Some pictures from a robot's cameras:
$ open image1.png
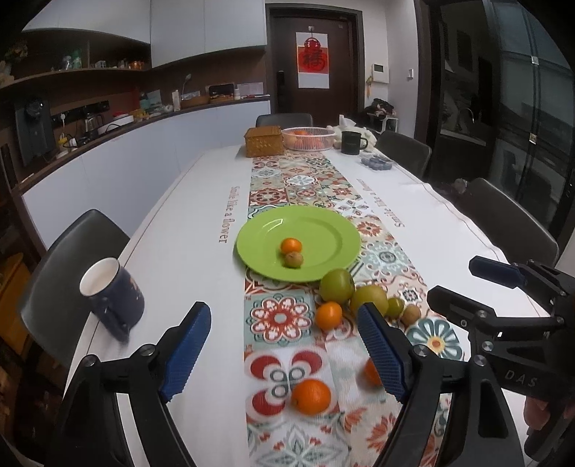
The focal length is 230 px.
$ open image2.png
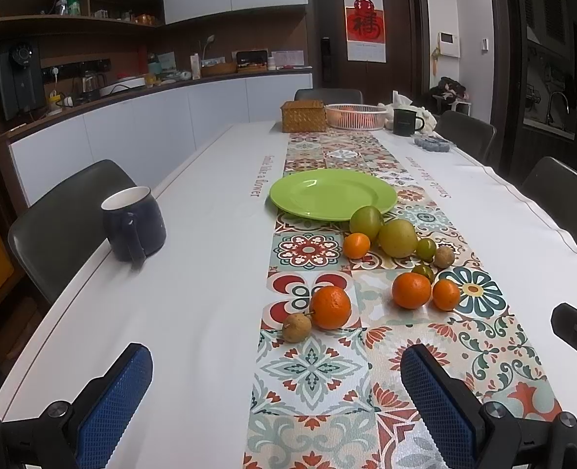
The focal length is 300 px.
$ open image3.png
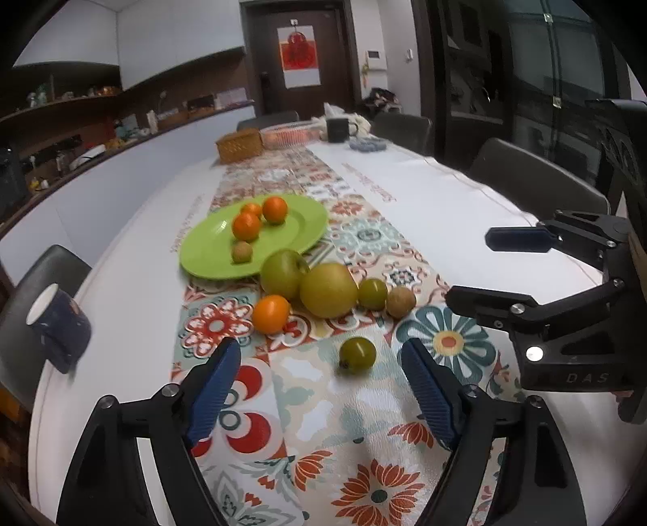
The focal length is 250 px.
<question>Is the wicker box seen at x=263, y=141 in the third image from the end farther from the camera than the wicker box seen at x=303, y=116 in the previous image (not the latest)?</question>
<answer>no</answer>
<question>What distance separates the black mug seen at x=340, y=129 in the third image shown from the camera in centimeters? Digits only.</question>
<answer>81.1</answer>
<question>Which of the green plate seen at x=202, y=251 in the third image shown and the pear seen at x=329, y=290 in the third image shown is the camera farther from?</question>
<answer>green plate</answer>
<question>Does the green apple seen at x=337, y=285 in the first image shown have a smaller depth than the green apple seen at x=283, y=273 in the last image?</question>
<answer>no</answer>
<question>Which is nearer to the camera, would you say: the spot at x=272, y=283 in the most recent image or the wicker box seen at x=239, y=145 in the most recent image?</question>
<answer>spot at x=272, y=283 in the most recent image</answer>
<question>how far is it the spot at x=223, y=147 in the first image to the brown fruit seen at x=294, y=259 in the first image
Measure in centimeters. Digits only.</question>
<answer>99.4</answer>
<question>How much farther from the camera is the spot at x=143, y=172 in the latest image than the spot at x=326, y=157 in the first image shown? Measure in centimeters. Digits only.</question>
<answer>47.1</answer>
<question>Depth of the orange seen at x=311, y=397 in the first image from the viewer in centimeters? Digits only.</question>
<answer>17.0</answer>
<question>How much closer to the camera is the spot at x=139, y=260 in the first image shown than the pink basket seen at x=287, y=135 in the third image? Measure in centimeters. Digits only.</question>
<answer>44.7</answer>
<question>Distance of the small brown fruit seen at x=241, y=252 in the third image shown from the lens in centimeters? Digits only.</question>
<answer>29.0</answer>
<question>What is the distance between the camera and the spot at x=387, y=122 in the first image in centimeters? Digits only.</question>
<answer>189.8</answer>
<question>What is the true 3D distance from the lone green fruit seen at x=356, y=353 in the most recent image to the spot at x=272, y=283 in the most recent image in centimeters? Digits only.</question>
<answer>10.1</answer>
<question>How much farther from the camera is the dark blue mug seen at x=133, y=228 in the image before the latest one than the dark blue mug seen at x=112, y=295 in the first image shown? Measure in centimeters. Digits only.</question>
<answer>13.1</answer>
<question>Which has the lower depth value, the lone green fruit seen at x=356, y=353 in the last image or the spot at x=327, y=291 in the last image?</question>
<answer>lone green fruit seen at x=356, y=353 in the last image</answer>
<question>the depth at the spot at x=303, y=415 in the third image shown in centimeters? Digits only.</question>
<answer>16.2</answer>
